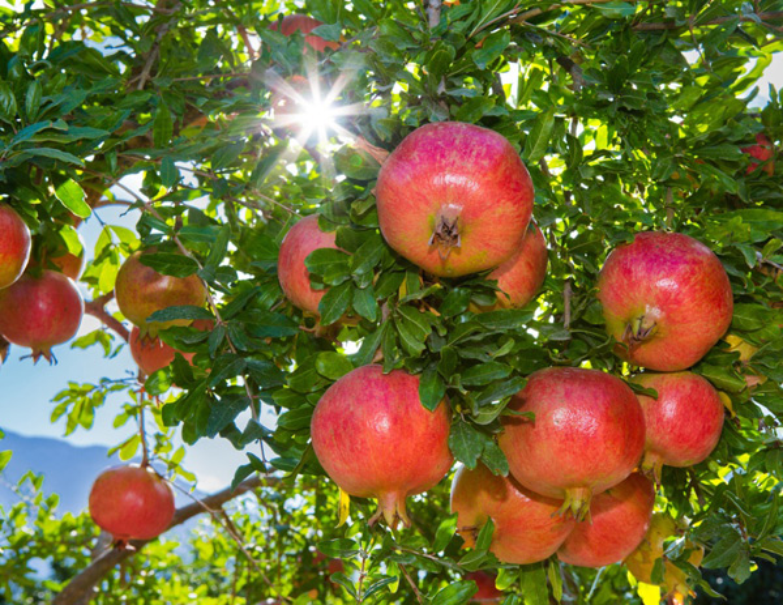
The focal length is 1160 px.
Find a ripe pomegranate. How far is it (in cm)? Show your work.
Location: (381, 438)
Opposite edges: (341, 378), (418, 493)
Apparent size = √((418 − 341)² + (493 − 378)²) = 138 px
True size ≈ 8.8 cm
Distance from the camera = focal length × true size / apparent size = 1160 × 8.8 / 138 = 74.0 cm
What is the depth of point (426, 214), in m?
0.73
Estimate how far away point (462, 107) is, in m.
0.77
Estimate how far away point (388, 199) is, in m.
0.74
